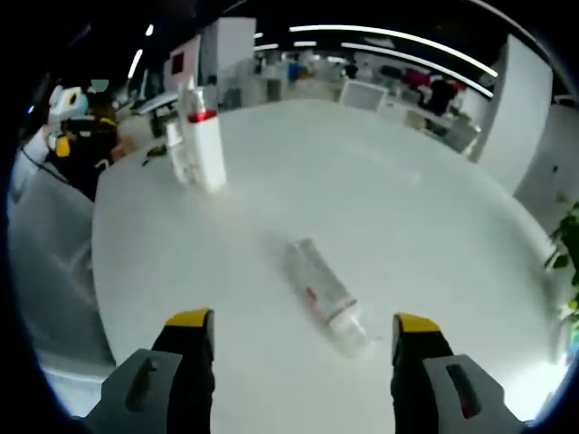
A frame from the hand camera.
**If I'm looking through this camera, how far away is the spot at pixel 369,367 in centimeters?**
about 13.0 cm

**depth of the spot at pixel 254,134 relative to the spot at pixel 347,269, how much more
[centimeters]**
about 26.0 cm

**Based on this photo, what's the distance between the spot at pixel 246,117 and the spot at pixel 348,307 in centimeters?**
about 67.2 cm

